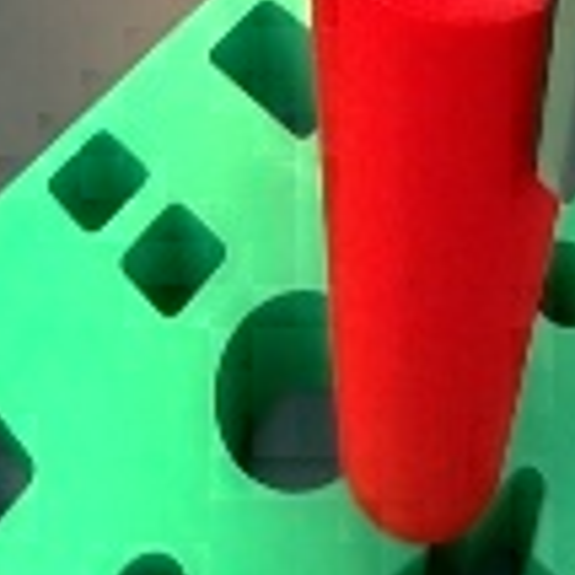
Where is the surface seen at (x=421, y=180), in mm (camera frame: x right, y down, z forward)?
(23, -14, 139)

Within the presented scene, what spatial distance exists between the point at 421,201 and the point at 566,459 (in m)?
0.134

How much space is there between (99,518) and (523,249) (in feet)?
0.492

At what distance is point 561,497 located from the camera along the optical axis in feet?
0.803

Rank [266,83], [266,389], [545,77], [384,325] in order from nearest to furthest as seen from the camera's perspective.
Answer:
1. [545,77]
2. [384,325]
3. [266,389]
4. [266,83]

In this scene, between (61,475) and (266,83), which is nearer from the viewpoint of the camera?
(61,475)

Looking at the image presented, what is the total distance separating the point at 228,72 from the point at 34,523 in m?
0.155

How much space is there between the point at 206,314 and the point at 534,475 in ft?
0.365

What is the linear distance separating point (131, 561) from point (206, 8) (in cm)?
16.9

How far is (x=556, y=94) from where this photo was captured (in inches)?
4.77

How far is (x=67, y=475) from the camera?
0.861 ft

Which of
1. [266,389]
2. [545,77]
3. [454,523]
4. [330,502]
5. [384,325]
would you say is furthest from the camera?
[266,389]

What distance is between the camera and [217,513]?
0.830 feet

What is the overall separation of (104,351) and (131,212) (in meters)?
0.042

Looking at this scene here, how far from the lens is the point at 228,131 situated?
0.314 meters

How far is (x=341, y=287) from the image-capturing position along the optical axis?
0.178 m

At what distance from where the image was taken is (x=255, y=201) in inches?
11.80

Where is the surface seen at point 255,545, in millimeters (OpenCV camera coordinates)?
(-8, 55, 248)

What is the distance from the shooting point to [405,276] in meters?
0.157

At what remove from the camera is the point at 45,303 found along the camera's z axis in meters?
0.288

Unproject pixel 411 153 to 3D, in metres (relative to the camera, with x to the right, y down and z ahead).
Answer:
(0.020, -0.017, 0.136)

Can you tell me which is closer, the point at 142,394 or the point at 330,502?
the point at 330,502

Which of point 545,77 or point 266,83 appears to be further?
point 266,83
